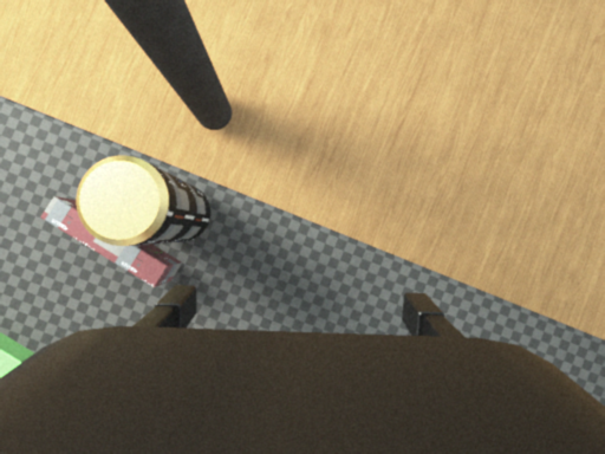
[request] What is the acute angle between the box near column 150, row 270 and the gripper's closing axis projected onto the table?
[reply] 30 deg
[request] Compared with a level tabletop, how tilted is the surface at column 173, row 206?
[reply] 89 deg
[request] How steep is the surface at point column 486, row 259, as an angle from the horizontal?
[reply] 0 deg
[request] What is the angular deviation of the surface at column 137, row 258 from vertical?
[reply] 89 deg
